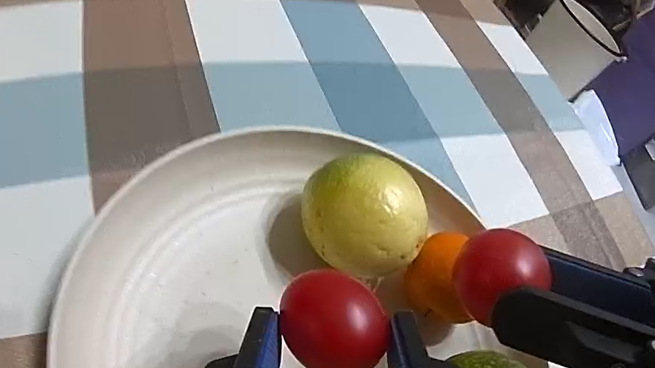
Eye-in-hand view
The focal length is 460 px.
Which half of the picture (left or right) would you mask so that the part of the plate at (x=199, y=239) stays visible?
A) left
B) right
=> B
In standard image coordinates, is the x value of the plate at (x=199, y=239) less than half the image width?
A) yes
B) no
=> A
